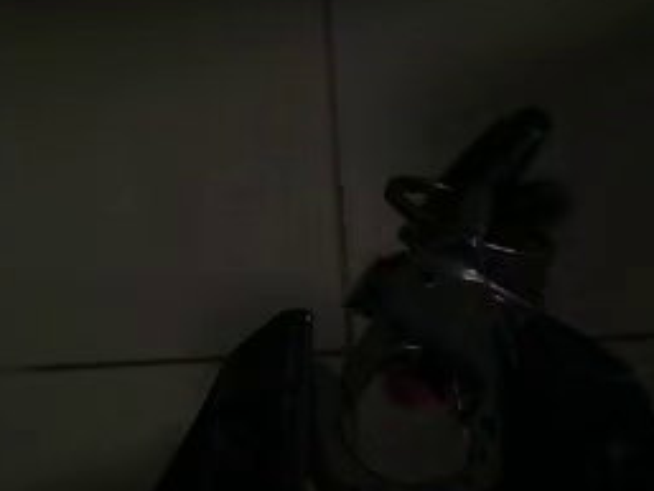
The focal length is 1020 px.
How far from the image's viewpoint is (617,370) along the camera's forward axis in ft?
0.300

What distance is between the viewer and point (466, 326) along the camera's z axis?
10.4cm

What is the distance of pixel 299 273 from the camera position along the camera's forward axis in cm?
64.6

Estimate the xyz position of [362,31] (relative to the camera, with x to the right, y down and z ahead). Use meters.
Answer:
(0.024, -0.138, 0.653)

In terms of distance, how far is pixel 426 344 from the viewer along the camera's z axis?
4.09 inches

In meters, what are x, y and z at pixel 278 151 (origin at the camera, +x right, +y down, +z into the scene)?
(-0.030, -0.061, 0.658)

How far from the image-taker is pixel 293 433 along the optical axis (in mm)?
86

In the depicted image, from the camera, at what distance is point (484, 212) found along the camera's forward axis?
122 mm

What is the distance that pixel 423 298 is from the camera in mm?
107

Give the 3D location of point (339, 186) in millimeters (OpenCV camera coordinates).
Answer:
(9, -37, 644)

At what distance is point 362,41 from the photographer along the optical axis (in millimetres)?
652

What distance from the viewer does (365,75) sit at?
64.9 cm
